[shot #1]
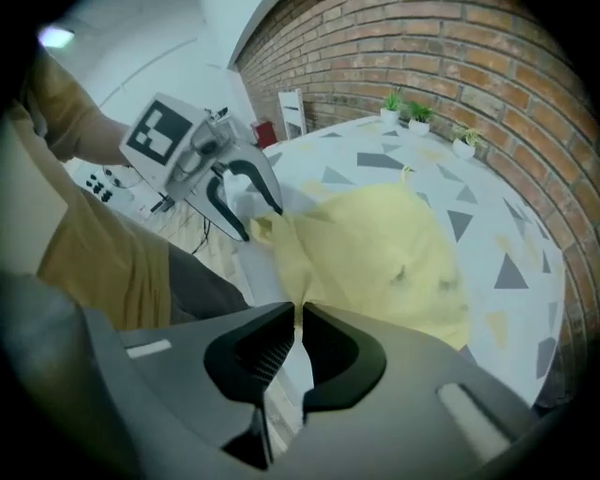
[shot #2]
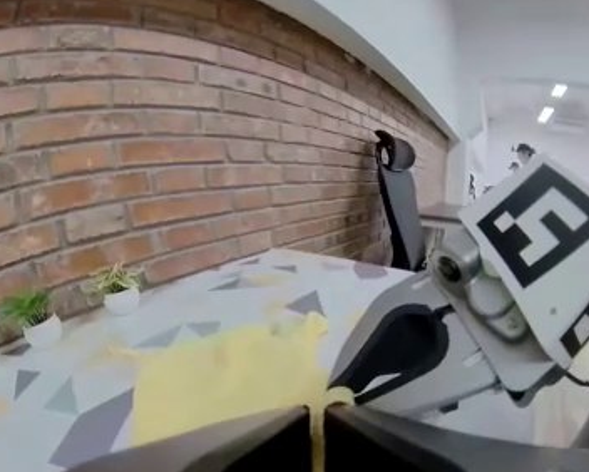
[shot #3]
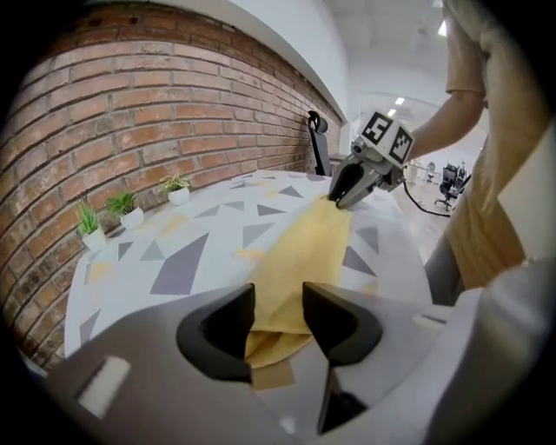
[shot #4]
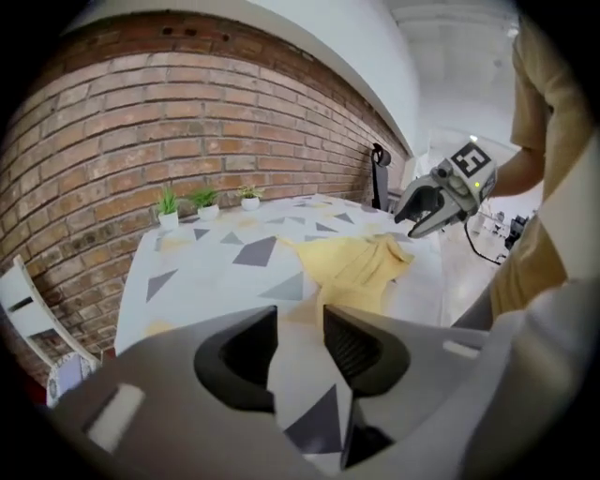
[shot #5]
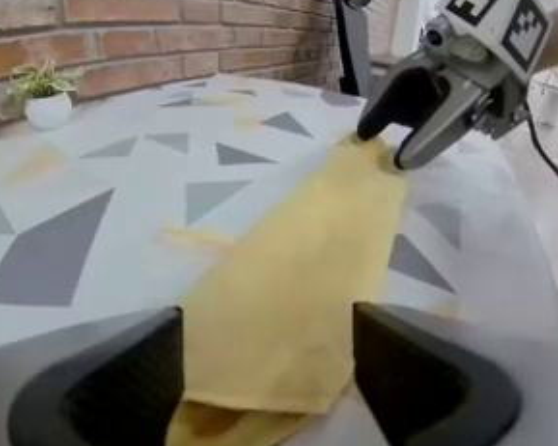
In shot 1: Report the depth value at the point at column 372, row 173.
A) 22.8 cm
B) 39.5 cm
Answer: A
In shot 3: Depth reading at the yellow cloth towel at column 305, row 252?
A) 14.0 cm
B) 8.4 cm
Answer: A
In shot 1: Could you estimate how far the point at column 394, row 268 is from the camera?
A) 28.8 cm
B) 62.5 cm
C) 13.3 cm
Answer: C
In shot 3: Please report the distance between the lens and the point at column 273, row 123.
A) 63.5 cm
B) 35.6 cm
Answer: A
